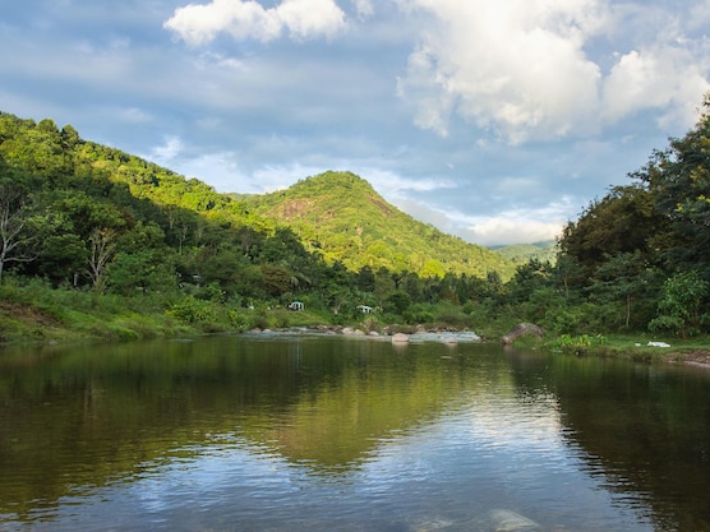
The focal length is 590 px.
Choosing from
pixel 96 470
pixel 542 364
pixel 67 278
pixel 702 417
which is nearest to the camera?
pixel 96 470

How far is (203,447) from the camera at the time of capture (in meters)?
10.1

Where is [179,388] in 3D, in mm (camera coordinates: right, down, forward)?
(-5039, 3519, 16753)

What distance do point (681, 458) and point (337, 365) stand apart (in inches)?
672

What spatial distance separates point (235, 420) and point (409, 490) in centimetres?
557

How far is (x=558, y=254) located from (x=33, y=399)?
44.4 m

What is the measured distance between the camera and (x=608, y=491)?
8.03 m

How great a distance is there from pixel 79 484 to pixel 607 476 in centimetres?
752

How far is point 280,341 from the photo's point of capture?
44264 millimetres

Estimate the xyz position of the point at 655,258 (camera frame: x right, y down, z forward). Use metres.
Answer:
(18.17, -0.46, 35.54)

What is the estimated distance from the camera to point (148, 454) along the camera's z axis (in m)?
9.47

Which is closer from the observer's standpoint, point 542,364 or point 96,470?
point 96,470

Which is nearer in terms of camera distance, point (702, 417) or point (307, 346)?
point (702, 417)

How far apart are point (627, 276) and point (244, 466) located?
104 feet

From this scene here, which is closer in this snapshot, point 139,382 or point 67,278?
point 139,382

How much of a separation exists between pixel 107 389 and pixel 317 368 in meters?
9.65

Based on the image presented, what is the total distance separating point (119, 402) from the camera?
14.1m

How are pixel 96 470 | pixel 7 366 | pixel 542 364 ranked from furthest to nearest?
pixel 542 364, pixel 7 366, pixel 96 470

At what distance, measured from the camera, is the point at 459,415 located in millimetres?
13592

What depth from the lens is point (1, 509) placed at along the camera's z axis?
6745 millimetres

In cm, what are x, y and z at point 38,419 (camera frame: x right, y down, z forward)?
(-647, 314, 1193)

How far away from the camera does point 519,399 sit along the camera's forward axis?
52.3 feet

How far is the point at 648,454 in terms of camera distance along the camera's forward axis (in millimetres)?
9926
